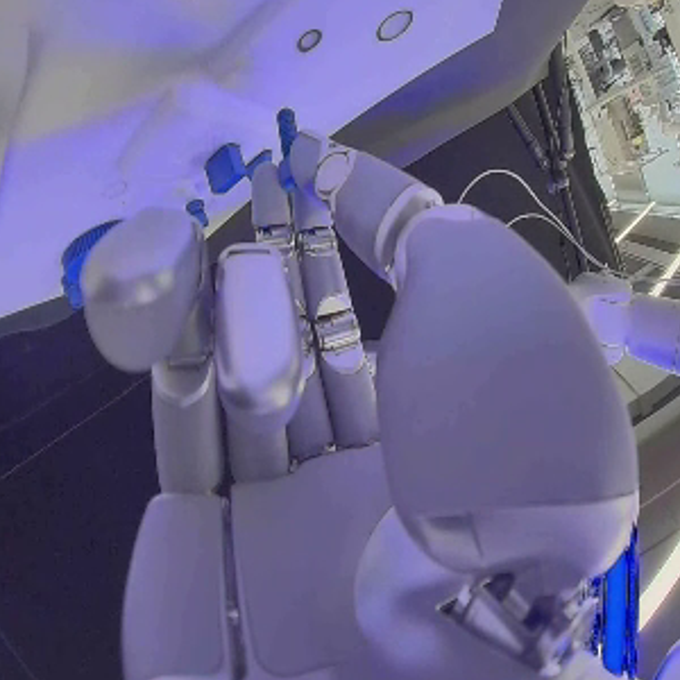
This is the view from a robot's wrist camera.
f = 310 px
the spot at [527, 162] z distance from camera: 56.9 centimeters
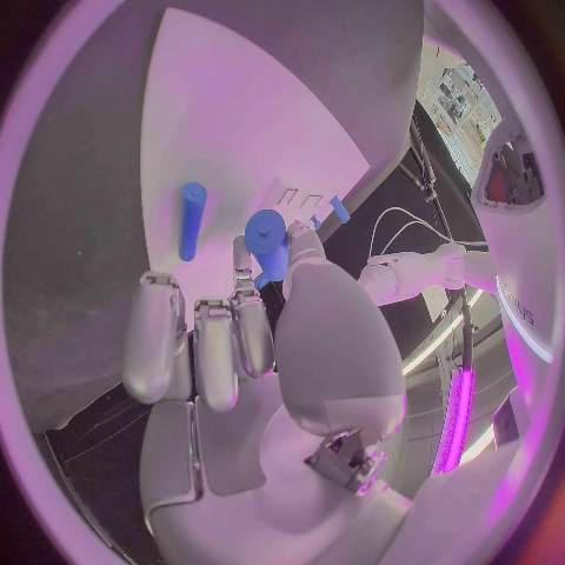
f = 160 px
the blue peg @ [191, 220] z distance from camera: 8.3 centimeters
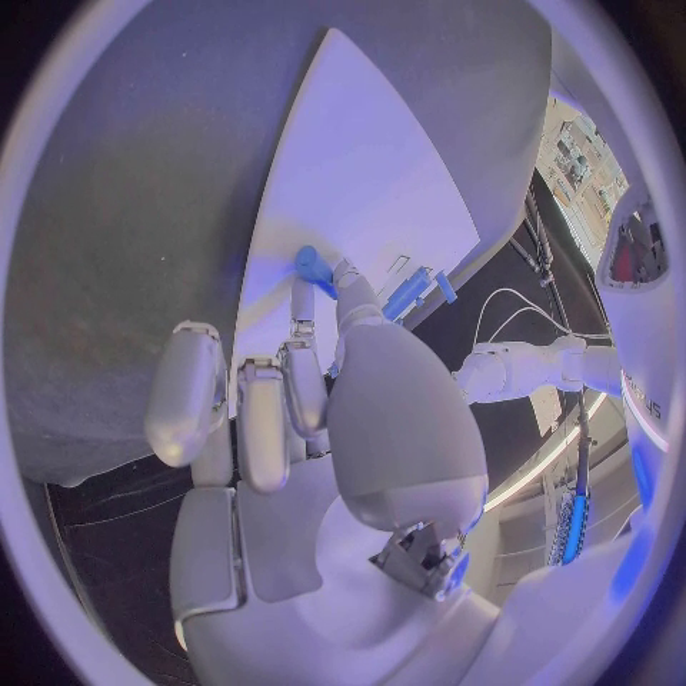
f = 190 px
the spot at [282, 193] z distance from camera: 7.4 centimeters
